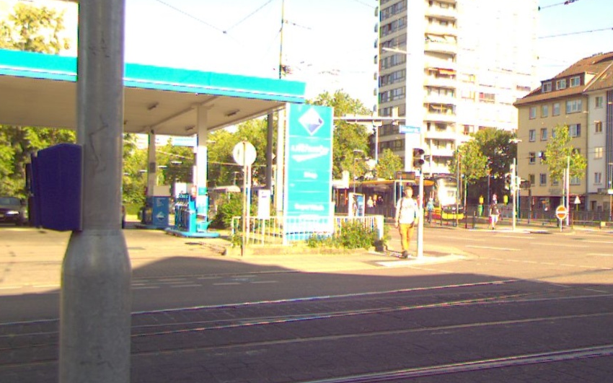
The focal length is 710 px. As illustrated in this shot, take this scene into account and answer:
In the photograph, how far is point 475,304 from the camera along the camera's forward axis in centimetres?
898

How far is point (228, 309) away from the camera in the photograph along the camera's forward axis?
28.8 feet

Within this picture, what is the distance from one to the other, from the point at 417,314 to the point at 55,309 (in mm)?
4291

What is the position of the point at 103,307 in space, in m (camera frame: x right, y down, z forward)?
(-2.43, 1.36, 9.07)

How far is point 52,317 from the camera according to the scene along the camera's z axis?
27.3 ft

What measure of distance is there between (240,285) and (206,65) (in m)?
12.9

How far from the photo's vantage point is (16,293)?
10827 millimetres

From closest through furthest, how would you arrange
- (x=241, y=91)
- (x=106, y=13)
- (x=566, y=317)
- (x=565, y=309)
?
(x=106, y=13)
(x=566, y=317)
(x=565, y=309)
(x=241, y=91)

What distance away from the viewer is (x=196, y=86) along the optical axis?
911 inches

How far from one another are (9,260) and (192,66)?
30.6 ft

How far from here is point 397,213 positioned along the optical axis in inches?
747

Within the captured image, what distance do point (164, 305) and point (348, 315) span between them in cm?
245

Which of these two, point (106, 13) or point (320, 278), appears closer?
point (106, 13)

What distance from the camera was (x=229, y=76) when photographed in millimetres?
23579

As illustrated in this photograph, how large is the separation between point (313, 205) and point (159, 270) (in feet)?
20.6

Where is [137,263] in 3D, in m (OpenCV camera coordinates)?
(-3.49, 1.47, 15.62)

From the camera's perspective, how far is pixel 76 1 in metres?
1.68

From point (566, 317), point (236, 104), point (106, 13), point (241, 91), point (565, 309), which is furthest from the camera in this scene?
point (236, 104)

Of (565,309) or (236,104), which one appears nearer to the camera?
(565,309)

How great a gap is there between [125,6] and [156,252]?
16.0m

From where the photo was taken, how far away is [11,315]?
27.9 feet

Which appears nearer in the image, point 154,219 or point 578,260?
point 578,260

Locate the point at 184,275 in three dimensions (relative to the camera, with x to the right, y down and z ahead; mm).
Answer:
(-2207, 1512, 13620)
